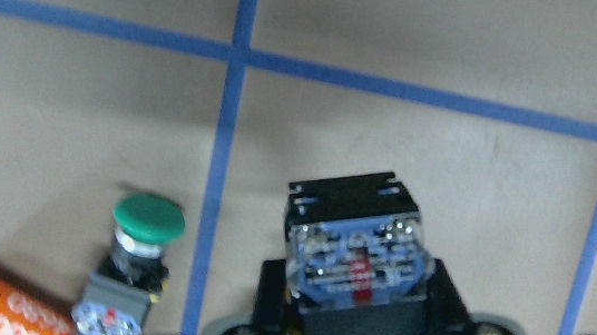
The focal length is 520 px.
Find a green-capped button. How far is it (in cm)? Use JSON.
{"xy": [149, 217], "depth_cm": 30.2}
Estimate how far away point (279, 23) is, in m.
0.282
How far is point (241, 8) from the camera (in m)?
0.279
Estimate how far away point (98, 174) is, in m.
0.305
